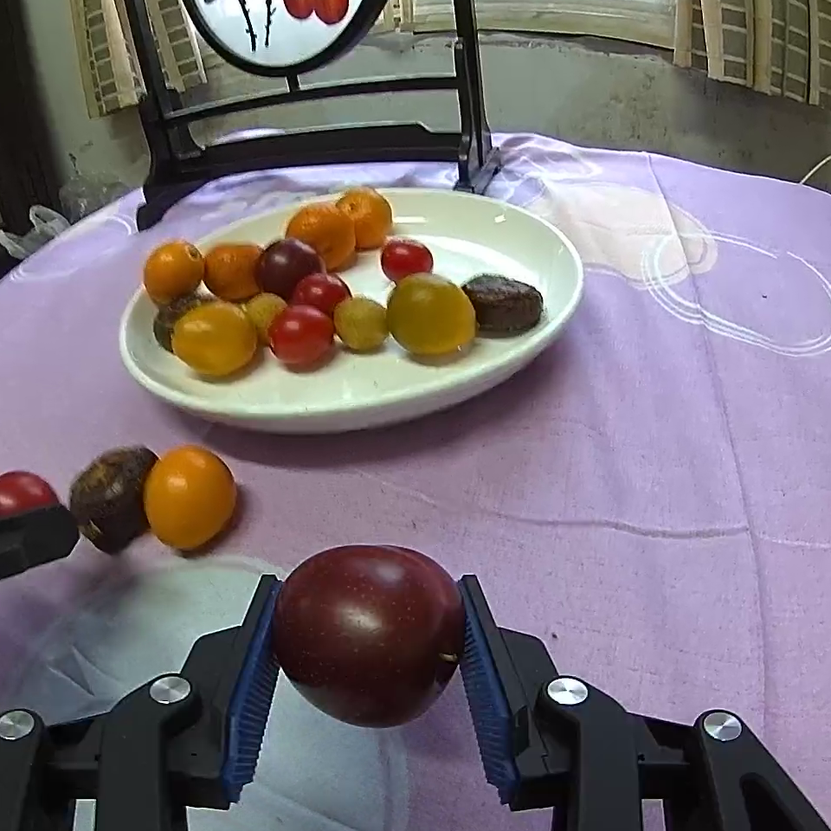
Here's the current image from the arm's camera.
Compared with the spot now at the image centre, does the purple cloth seen at (759, 488) slip out of the picture later or earlier when the camera turns right?
Later.
Rotate the picture 270 degrees clockwise. Does the dark wrinkled fruit seen at (106, 492) end up below or above the red tomato seen at (303, 332)?
Below.
